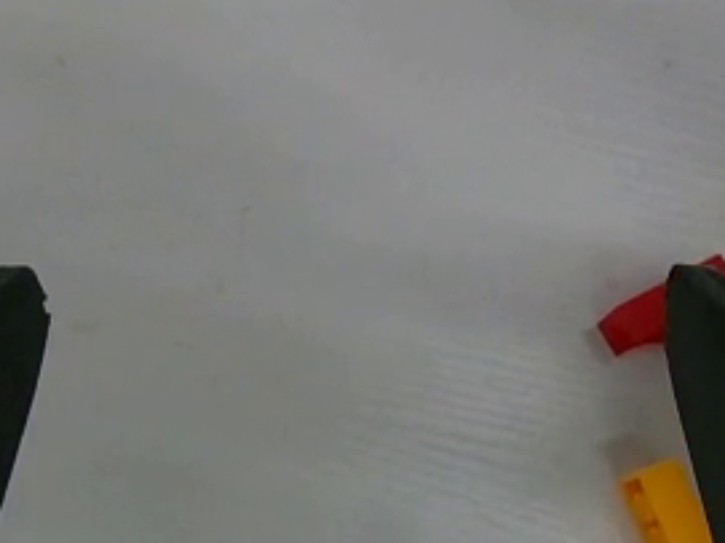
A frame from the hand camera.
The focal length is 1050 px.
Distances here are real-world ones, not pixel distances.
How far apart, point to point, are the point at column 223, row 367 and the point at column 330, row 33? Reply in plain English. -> The distance is about 9.5 cm.
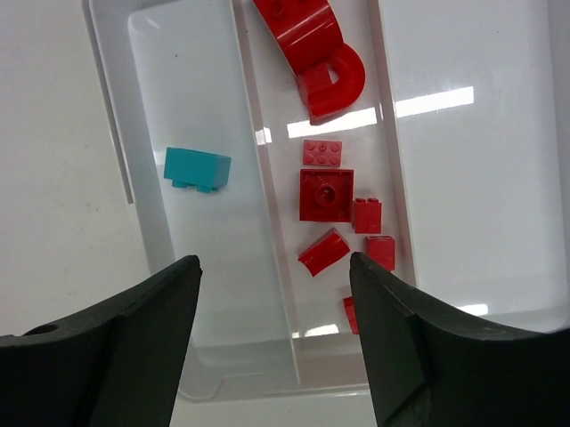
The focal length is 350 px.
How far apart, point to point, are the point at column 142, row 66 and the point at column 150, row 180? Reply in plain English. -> The distance is about 7.8 cm.
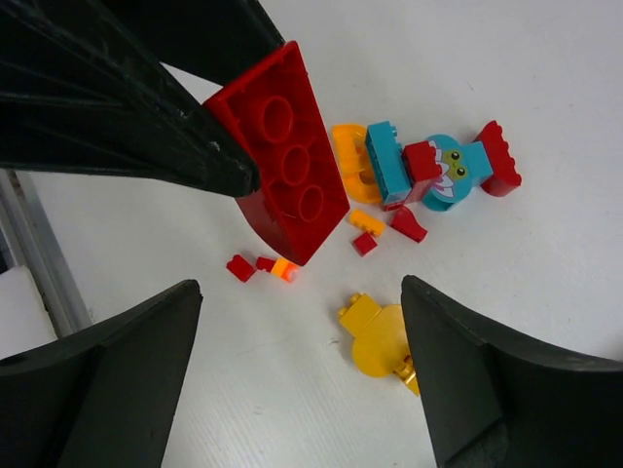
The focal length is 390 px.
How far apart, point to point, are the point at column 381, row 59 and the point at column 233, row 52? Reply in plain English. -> The distance is about 30.7 cm.
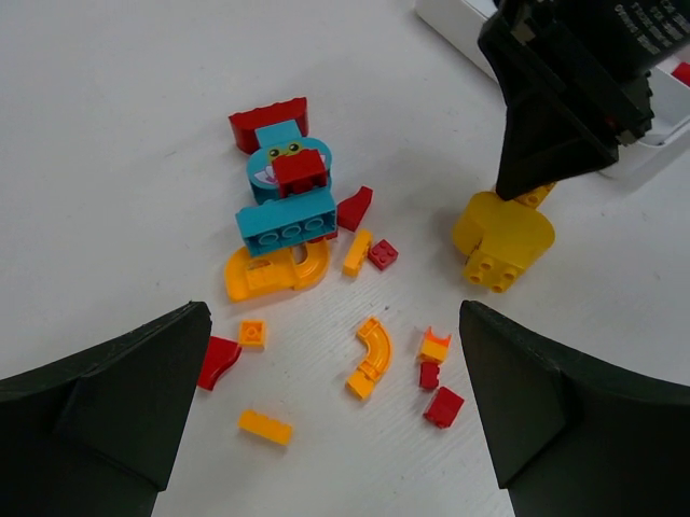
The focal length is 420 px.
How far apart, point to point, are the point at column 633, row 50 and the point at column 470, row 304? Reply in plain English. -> The distance is about 14.5 cm.
